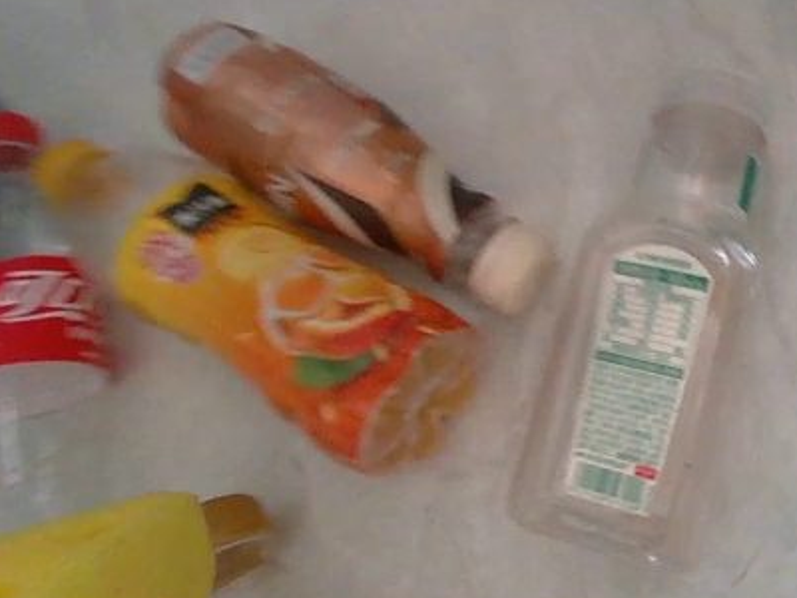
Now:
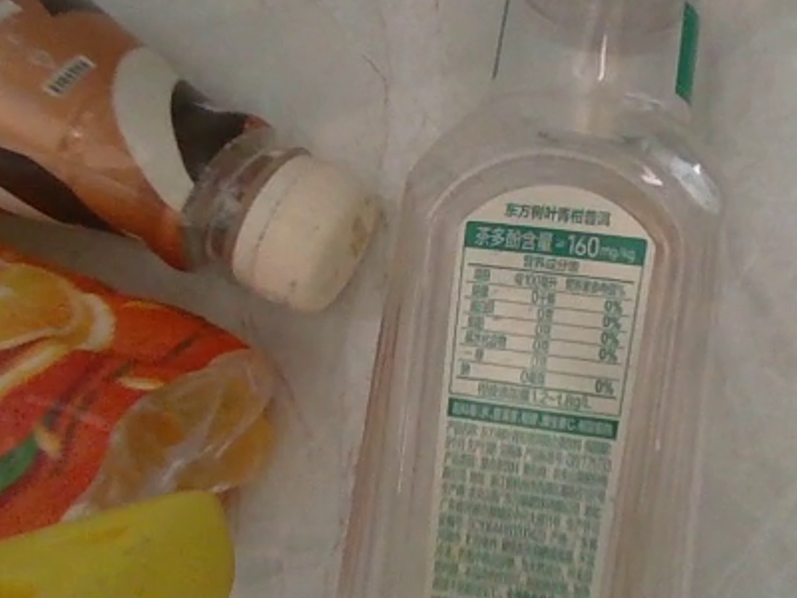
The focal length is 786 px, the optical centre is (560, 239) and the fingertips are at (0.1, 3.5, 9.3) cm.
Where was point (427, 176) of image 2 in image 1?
[593, 236]
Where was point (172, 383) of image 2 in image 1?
[443, 334]
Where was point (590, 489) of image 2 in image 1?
[666, 403]
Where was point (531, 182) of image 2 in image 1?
[650, 242]
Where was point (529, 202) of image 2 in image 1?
[648, 252]
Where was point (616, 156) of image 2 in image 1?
[700, 235]
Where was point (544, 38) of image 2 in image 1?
[666, 168]
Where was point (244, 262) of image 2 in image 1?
[477, 280]
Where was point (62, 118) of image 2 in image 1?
[393, 187]
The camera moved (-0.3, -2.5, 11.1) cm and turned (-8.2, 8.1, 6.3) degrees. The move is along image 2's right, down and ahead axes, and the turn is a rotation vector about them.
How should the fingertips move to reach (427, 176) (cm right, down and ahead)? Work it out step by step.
In image 1: (593, 236)
Lens distortion: small
Corrected for the turn = (593, 236) rotated by (8.2, -8.1, -6.3) degrees = (475, 125)
Shift in y = 125 − 176 = -51 px
Pixels from centre = 125 − 239 = -114 px
Depth = (focal length × move down − pixels from centre × move ahead) ÷ shift = (786 × (-2.5) − (-114) × 11.1) ÷ (-51) = (-1965 − (-1265.4)) ÷ (-51) = -699.6 ÷ (-51) = 13.7 cm
Right of the camera = (x − centre x) × depth ÷ focal length = (427 − 560) × 13.7 ÷ 786 = -2.3 cm
Down from the camera = (y − centre y) × depth ÷ focal length = (176 − 239) × 13.7 ÷ 786 = -1.1 cm
From the fingertips = (right, down, depth) − fingertips = (-2.3, -1.1, 13.7) − (0.1, 3.5, 9.3) = (-2.4, -4.6, 4.4) cm
Between the fingers? no
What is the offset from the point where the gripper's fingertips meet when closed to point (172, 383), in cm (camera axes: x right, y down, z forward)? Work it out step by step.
In image 1: (443, 334)
Lens distortion: small
Corrected for the turn = (443, 334) rotated by (8.2, -8.1, -6.3) degrees = (333, 241)
Shift in x = 333 − 172 = 161 px
Pixels from centre = 333 − 560 = -227 px
Depth = (focal length × move right − pixels from centre × move ahead) ÷ shift = (786 × (-0.3) − (-227) × 11.1) ÷ 161 = (-235.8 − (-2519.7)) ÷ 161 = 2283.9 ÷ 161 = 14.2 cm
Right of the camera = (x − centre x) × depth ÷ focal length = (172 − 560) × 14.2 ÷ 786 = -7.0 cm
Down from the camera = (y − centre y) × depth ÷ focal length = (383 − 239) × 14.2 ÷ 786 = 2.6 cm
From the fingertips = (right, down, depth) − fingertips = (-7.0, 2.6, 14.2) − (0.1, 3.5, 9.3) = (-7.1, -0.9, 4.9) cm
Between the fingers? no
